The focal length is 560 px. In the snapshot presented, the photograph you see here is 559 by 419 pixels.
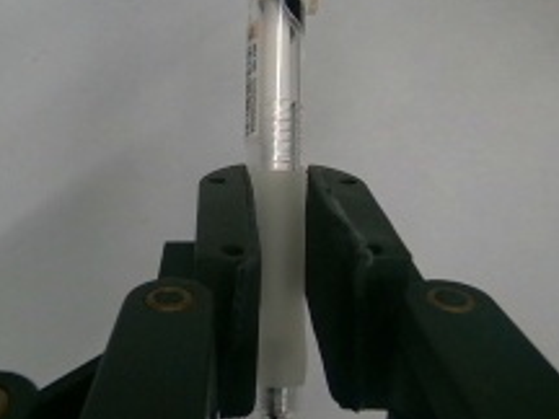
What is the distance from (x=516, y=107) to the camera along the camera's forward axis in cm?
20.4

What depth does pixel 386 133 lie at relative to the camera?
0.606 feet

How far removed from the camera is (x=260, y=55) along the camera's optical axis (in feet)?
0.328

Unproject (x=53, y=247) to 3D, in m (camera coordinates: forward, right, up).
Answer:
(0.145, -0.060, -0.010)

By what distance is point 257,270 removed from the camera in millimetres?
82

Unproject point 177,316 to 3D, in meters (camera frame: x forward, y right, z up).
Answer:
(0.070, -0.013, -0.013)

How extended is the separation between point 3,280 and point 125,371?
0.096 m

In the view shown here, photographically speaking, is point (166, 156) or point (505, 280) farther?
point (505, 280)

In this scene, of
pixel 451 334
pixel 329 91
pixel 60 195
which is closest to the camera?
pixel 451 334

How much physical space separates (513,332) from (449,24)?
15.5 centimetres

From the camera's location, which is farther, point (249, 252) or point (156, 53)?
point (156, 53)

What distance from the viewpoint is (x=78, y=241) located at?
0.147 m

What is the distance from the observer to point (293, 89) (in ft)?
0.331

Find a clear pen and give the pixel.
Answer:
(278, 94)

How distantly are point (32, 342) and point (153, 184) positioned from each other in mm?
53

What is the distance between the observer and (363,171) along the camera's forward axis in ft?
0.588

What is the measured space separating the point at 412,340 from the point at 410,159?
0.120 meters

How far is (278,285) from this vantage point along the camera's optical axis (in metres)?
0.097
